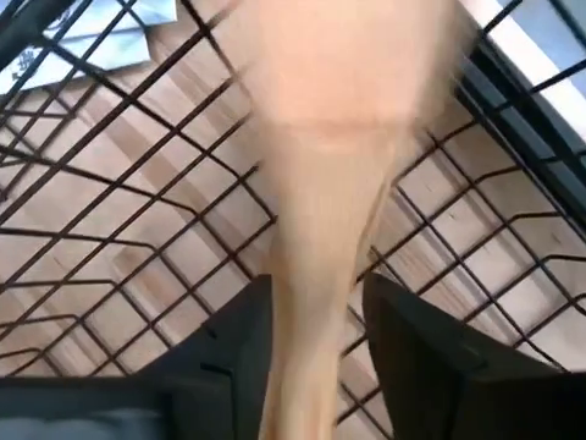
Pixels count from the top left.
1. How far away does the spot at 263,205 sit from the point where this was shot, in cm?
20.0 centimeters
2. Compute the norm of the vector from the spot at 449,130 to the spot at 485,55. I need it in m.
0.035 meters
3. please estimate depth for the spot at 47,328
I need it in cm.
20.8 centimeters
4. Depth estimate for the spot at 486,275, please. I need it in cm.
19.7 centimeters
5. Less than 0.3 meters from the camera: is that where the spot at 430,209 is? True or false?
True
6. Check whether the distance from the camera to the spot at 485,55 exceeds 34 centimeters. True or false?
False
